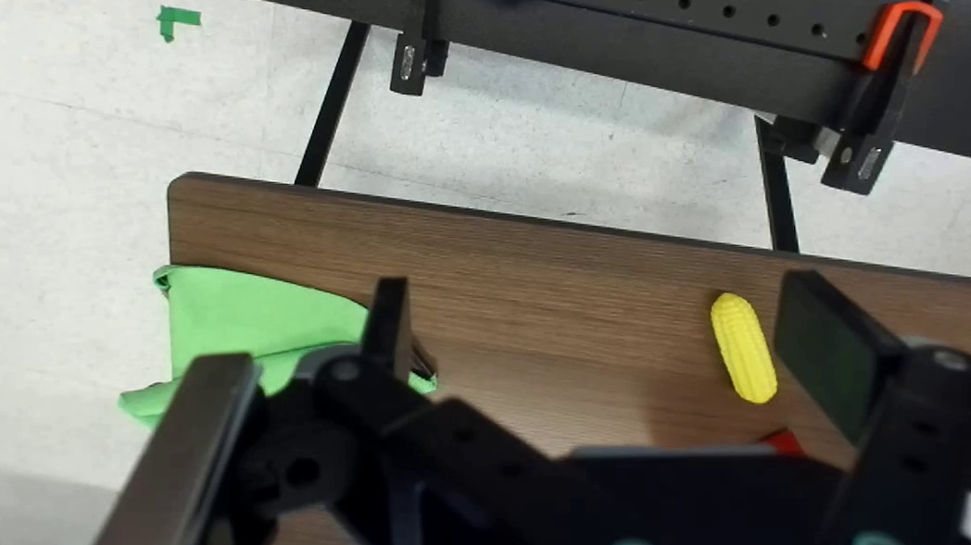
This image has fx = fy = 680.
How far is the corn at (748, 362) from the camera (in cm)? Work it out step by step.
Physical size ≈ 9.1 cm
Opposite edges: (723, 292), (763, 403)
Size in the image = √((763 - 723)² + (403 - 292)²) = 118 px
Distance = focal length × physical size / size in the image = 680 × 9.1 / 118 = 52.4 cm
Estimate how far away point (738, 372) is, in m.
0.51
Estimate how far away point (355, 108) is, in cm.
129.6
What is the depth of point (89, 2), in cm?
125.8
